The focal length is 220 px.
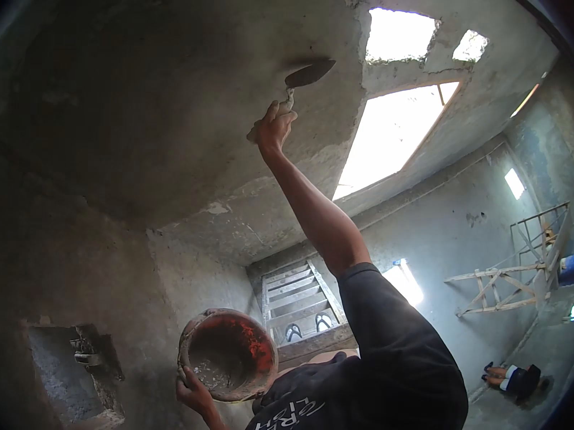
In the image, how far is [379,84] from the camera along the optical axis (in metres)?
0.647

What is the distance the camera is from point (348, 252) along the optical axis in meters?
0.338

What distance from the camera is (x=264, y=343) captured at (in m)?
0.605

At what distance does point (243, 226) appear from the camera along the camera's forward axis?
1353 mm

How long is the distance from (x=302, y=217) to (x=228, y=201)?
654 millimetres

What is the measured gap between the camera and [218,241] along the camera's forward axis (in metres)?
1.383

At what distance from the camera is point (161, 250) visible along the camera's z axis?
857mm

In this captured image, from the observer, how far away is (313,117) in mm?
678

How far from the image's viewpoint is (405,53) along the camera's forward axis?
57.3cm

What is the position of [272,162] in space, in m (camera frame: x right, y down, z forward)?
(-0.028, -0.101, 0.419)

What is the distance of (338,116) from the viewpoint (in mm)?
726

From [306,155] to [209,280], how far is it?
37.97 inches

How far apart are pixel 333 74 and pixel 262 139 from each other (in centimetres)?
31.5

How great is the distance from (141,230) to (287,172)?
2.200 ft

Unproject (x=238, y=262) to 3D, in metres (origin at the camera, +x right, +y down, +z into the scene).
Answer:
(-0.500, 0.492, 2.207)

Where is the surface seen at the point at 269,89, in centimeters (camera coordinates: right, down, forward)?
(-3.9, -31.6, 49.1)
